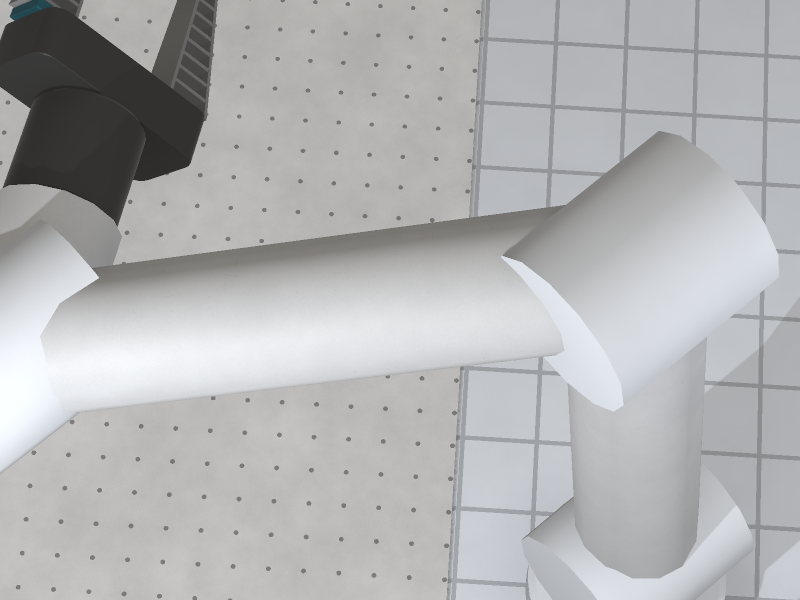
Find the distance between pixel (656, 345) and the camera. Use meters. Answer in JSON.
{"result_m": 1.20}
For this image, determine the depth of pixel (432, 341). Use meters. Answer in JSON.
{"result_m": 1.23}
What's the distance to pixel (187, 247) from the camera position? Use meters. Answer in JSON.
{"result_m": 2.35}
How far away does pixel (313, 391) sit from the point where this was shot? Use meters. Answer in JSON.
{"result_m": 2.31}
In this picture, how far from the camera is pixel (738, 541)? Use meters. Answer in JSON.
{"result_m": 1.49}
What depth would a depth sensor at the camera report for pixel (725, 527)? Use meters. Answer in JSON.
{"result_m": 1.49}
